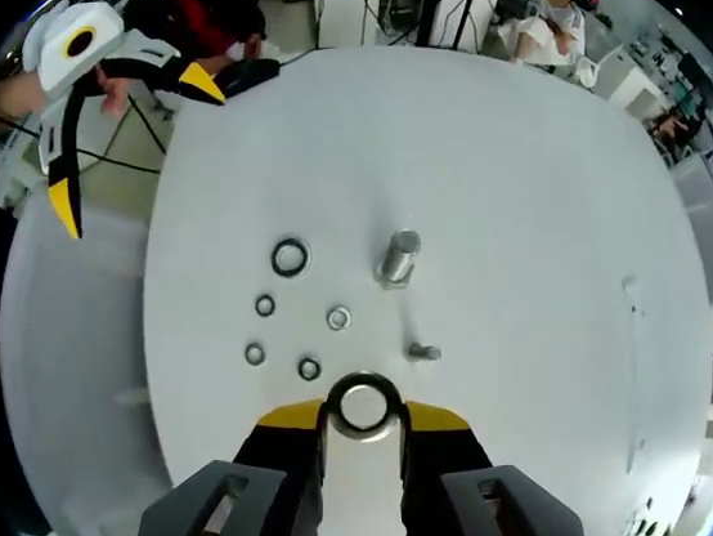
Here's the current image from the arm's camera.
Looking at this photo, is the point at <218, 403> or the point at <261, 500> farther from where the picture was taken?
the point at <218, 403>

Looking at this photo, is the large bolt seen at <398, 258> or the point at <225, 123> farther from where the picture was taken?
the point at <225, 123>

Looking at this photo, is the point at <393, 316> or the point at <385, 138> farther from where the picture was taken?
the point at <385, 138>

